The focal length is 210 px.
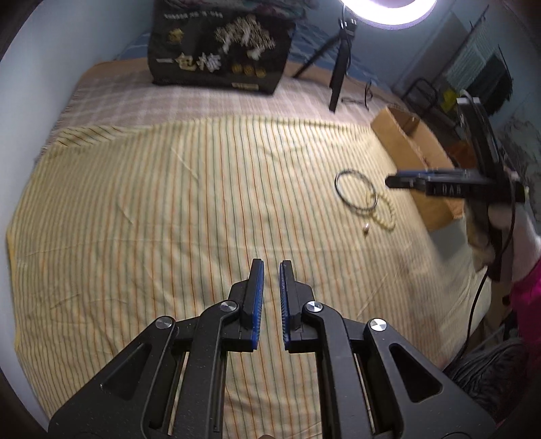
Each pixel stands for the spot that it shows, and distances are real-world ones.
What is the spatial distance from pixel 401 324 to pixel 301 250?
176 millimetres

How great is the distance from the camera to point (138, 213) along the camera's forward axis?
0.591 ft

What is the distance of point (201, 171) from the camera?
0.223m

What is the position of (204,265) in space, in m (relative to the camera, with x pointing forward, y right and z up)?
(0.181, -0.062, -0.048)

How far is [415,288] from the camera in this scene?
237 mm

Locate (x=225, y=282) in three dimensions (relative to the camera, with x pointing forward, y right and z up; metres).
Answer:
(0.180, -0.042, -0.063)

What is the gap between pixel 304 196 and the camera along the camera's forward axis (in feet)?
0.815

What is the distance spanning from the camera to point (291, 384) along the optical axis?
15.0 centimetres

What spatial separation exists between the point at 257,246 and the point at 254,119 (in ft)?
0.614

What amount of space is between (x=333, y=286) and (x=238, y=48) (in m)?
0.363

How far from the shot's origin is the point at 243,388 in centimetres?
13.9

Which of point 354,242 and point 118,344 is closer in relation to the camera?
point 118,344

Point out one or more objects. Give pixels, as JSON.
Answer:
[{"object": "bangle", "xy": [355, 191]}]

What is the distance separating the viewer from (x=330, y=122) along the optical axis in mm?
324

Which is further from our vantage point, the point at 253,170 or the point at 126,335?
the point at 253,170

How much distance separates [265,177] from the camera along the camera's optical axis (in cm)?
24.4

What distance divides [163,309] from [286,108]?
0.338m

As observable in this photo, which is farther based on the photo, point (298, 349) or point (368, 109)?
point (368, 109)
